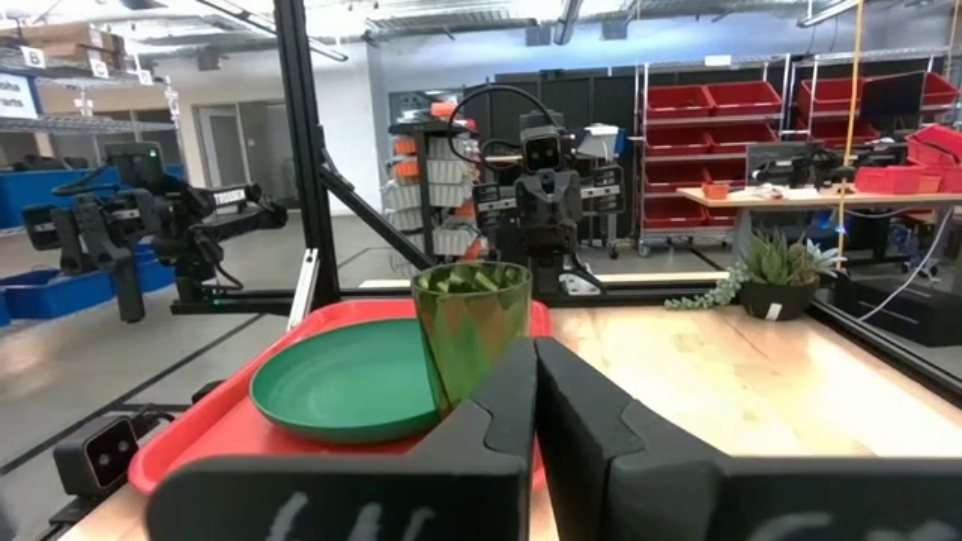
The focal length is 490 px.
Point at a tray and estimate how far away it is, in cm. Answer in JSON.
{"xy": [221, 427], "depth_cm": 46.5}
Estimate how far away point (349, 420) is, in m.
0.456
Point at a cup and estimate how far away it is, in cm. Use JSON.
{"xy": [466, 344], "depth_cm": 32.6}
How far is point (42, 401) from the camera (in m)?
2.470
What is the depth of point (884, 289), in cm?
267.8
